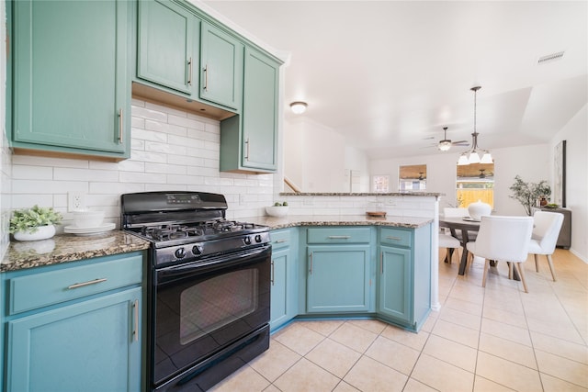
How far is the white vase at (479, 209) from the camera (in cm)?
360.5
